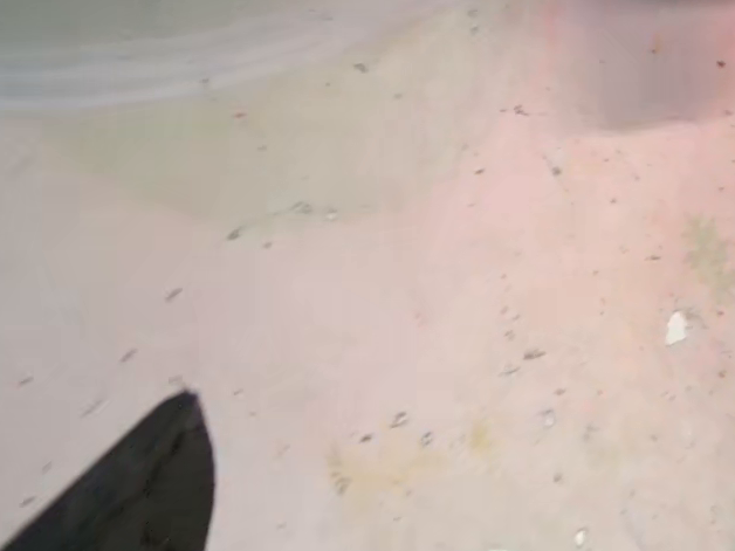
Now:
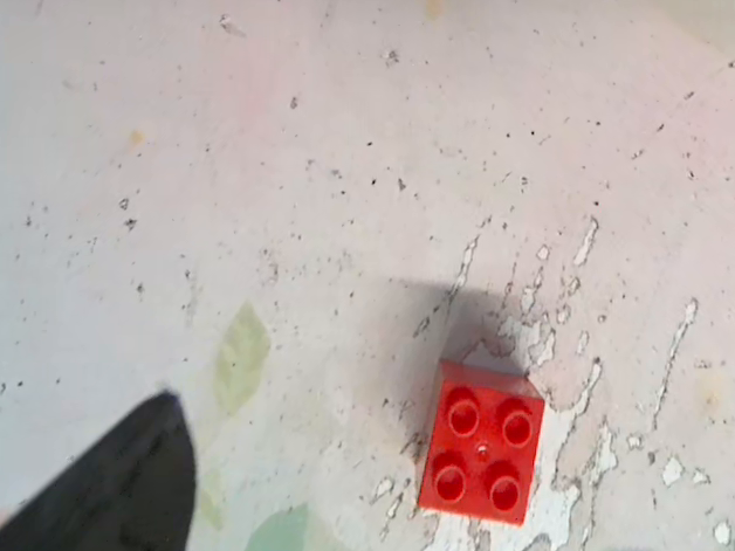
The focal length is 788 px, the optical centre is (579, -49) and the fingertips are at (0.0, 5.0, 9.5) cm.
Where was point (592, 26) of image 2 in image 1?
[7, 241]
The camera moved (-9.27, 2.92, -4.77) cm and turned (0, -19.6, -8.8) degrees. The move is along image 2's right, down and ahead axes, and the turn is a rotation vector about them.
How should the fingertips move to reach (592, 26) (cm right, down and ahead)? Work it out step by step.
Match in image 1: (7, 241)
Lens distortion: small
Corrected for the turn = (7, 241) rotated by (0, 19.6, 8.8) degrees = (317, 136)
Disparity in x = 317 − 592 = -275 px
Pixels from centre = 317 − 579 = -262 px
Depth = (focal length × move right − pixels from centre × move ahead) ÷ disparity = (788 × (-9.27) − (-262) × (-4.77)) ÷ (-275) = (-7304.76 − 1249.74) ÷ (-275) = -8554.5 ÷ (-275) = 31.1 cm
Right of the camera ≈ 0.5 cm
Down from the camera ≈ 2.8 cm
Offset = (right, down, depth) − fingertips = (0.5, 2.8, 31.1) − (0.0, 5.0, 9.5) = (0.5, -2.2, 21.6) cm
Between the fingers? no
